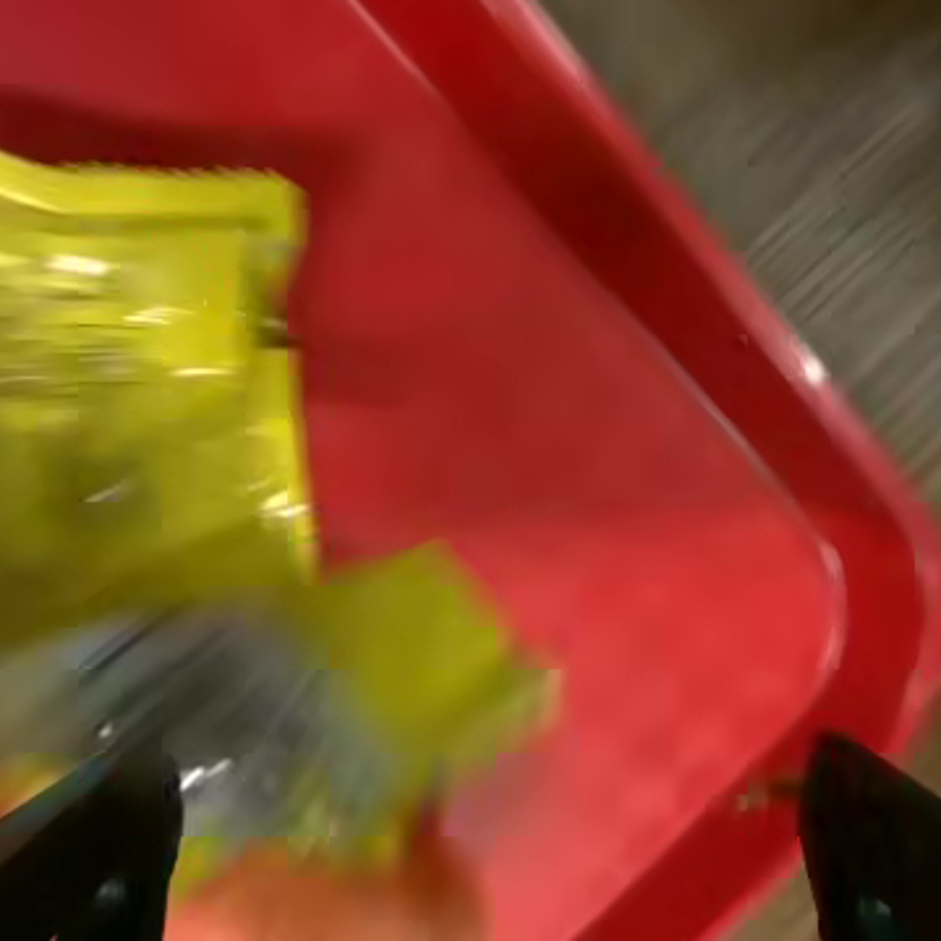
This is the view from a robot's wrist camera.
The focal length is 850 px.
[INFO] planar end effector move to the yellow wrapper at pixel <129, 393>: 1.9in left, 1.2in up
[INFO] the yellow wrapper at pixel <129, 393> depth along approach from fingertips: 1.5in
